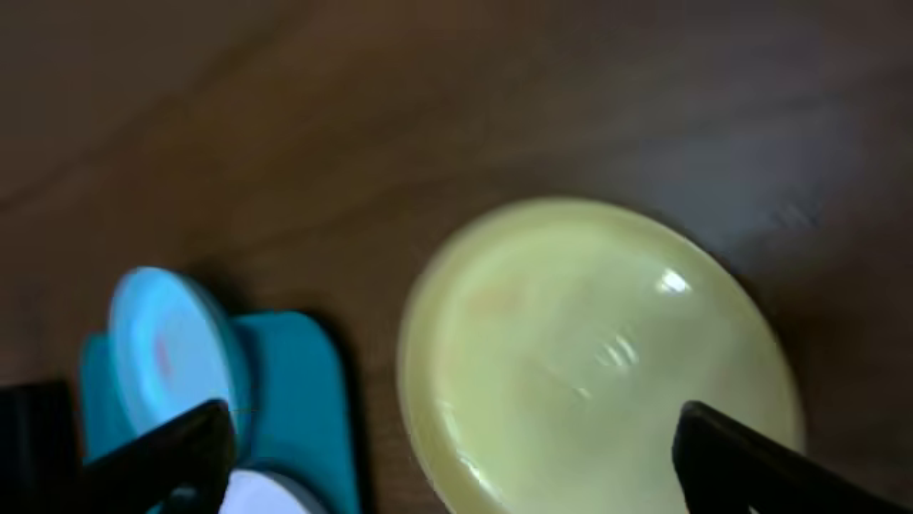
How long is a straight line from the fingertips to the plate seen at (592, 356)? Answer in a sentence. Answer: The plate seen at (592, 356) sits 14.2 cm from the gripper's fingertips.
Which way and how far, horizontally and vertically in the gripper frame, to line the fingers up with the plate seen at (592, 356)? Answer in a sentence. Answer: The alignment correction needed for the plate seen at (592, 356) in the tool frame is 6.6 cm right and 6.4 cm down.
